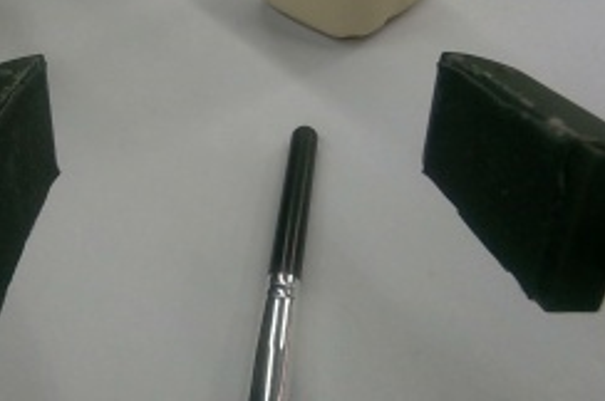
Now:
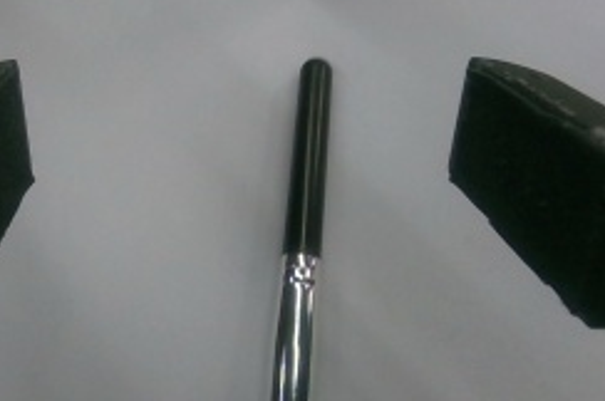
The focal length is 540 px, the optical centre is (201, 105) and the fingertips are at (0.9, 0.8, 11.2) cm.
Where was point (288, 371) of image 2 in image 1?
[266, 370]
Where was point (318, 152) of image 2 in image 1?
[303, 195]
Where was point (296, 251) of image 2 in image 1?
[278, 271]
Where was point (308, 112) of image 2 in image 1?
[296, 166]
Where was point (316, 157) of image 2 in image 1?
[301, 198]
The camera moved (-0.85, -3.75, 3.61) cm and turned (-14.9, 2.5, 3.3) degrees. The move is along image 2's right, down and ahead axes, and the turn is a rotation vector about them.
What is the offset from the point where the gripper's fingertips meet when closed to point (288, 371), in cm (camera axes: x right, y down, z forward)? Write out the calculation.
Same point in image 1: (266, 370)
Lens distortion: small
With the camera's turn undone = (266, 370) rotated by (14.9, -2.5, -3.3) degrees = (248, 209)
Parallax in y = 209 − 371 = -162 px
Pixels from centre = 209 − 105 = 104 px
Depth = (focal length × move down − pixels from centre × move ahead) / parallax = (540 × (-3.75) − 104 × 3.61) / (-162) = (-2025 − 375.44) / (-162) = -2400.44 / (-162) = 14.8 cm
Right of the camera = (x − centre x) × depth / focal length = (288 − 201) × 14.8 / 540 = 2.4 cm
Down from the camera = (y − centre y) × depth / focal length = (371 − 105) × 14.8 / 540 = 7.3 cm
From the fingertips = (right, down, depth) − fingertips = (2.4, 7.3, 14.8) − (0.9, 0.8, 11.2) = (1.5, 6.5, 3.6) cm
Between the fingers? no
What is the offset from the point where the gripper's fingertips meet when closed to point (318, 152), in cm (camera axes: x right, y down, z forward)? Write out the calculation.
Same point in image 1: (303, 195)
Lens distortion: small
With the camera's turn undone = (303, 195) rotated by (14.9, -2.5, -3.3) degrees = (279, 48)
Parallax in y = 48 − 152 = -104 px
Pixels from centre = 48 − 105 = -57 px
Depth = (focal length × move down − pixels from centre × move ahead) / parallax = (540 × (-3.75) − (-57) × 3.61) / (-104) = (-2025 − (-205.77)) / (-104) = -1819.23 / (-104) = 17.5 cm
Right of the camera = (x − centre x) × depth / focal length = (318 − 201) × 17.5 / 540 = 3.8 cm
Down from the camera = (y − centre y) × depth / focal length = (152 − 105) × 17.5 / 540 = 1.5 cm
From the fingertips = (right, down, depth) − fingertips = (3.8, 1.5, 17.5) − (0.9, 0.8, 11.2) = (2.9, 0.7, 6.3) cm
Between the fingers? no
